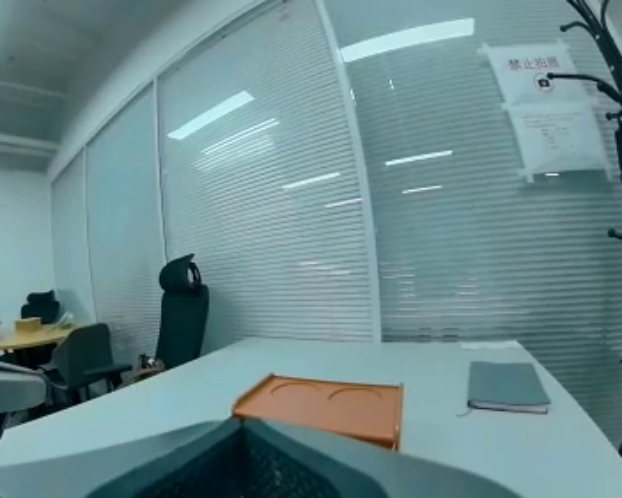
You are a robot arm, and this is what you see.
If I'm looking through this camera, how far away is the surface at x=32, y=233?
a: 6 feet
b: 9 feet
a
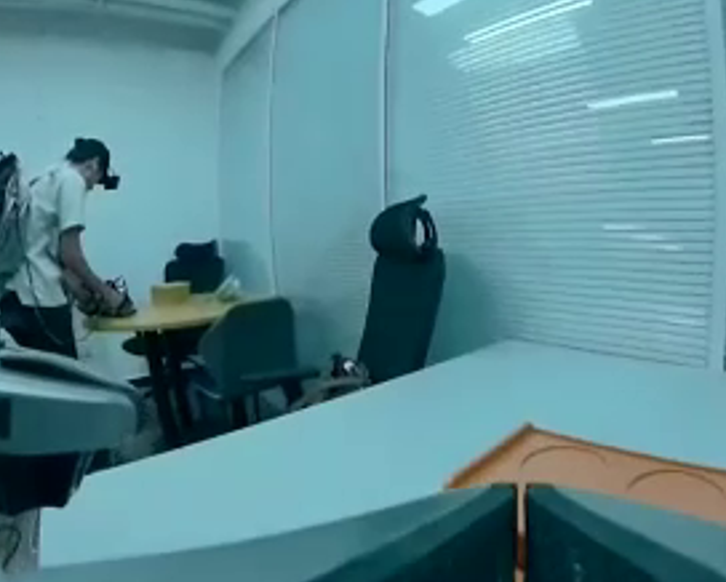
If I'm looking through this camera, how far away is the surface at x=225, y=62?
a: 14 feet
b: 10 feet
b
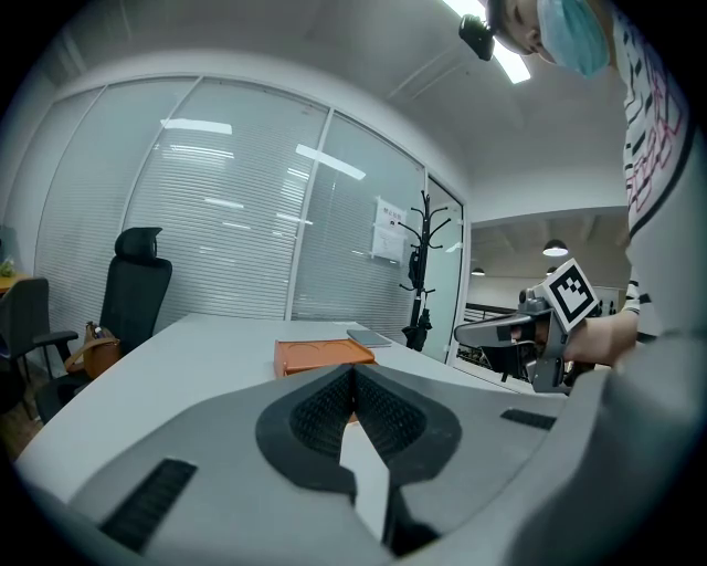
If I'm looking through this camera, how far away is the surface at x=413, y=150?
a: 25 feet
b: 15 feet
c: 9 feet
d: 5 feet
d
